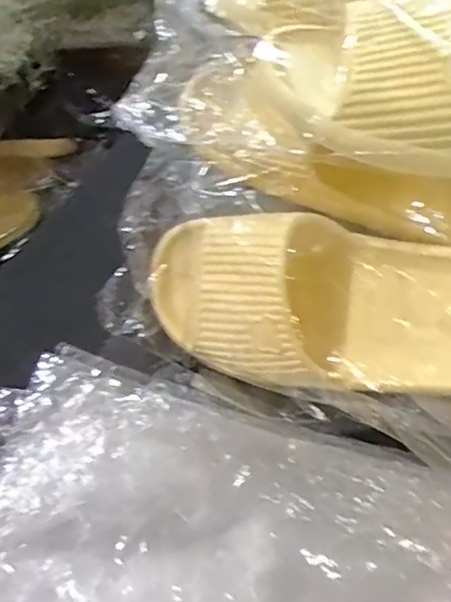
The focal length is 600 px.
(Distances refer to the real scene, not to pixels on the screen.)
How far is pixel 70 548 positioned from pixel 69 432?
64mm

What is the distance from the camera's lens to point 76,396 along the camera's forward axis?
38.4 cm

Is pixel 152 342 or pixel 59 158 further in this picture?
pixel 59 158

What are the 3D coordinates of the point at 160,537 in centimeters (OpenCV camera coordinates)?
(-3.6, 13.1, 34.9)

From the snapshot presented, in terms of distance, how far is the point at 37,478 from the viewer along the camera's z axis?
0.362 m

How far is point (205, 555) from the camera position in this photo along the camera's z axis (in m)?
0.344

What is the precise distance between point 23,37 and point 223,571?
0.752 m

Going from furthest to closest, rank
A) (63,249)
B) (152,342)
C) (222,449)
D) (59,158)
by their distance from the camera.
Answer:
(63,249), (59,158), (152,342), (222,449)

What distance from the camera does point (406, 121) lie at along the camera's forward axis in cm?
29.9

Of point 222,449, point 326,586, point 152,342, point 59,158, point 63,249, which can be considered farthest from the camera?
point 63,249

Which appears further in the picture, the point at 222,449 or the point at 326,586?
the point at 222,449

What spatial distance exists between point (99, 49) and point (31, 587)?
786 mm

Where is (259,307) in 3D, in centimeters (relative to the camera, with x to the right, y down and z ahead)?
(2.0, 0.4, 35.2)

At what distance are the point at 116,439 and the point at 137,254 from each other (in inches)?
4.79

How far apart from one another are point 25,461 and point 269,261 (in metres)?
0.183

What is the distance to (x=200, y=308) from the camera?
387mm

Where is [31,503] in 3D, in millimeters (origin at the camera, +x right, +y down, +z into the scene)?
(-108, 113, 357)

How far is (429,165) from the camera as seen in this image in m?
0.306

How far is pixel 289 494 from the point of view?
0.356 m

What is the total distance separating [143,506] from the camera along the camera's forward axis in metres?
0.358

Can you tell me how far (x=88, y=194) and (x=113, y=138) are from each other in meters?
0.096

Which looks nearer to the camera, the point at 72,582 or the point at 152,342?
the point at 72,582

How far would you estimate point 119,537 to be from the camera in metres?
0.350
